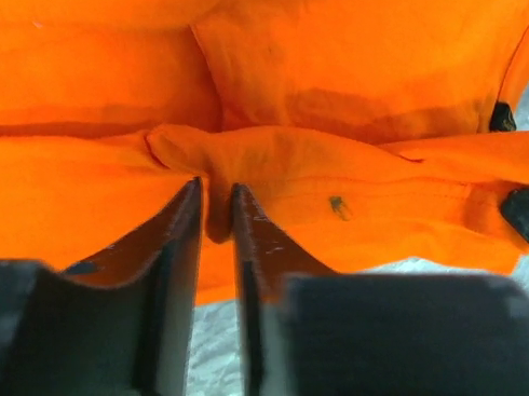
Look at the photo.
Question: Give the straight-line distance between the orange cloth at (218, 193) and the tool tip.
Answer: Estimated at 4 mm.

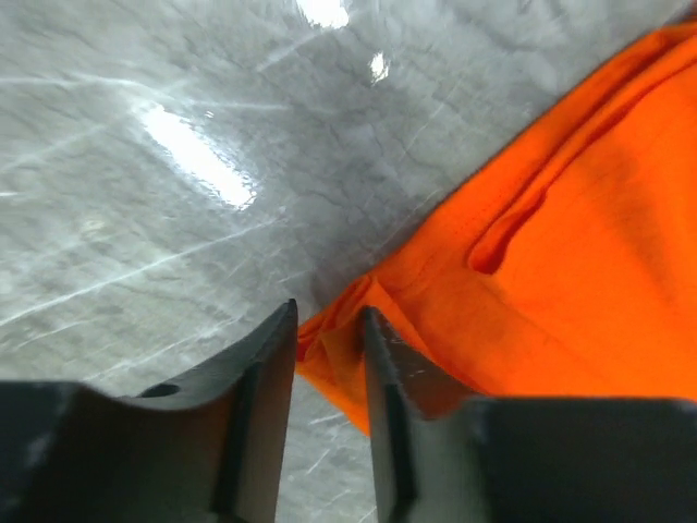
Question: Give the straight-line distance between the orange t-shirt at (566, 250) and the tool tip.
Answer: Estimated at 95 mm.

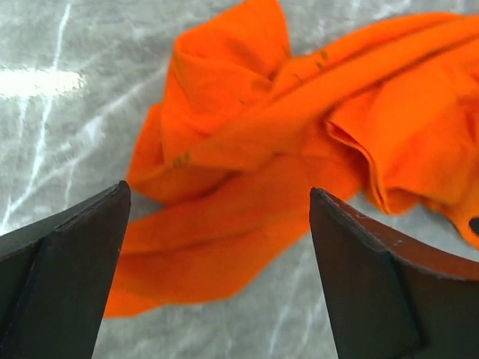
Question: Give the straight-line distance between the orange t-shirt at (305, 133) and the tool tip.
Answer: Estimated at 101 mm.

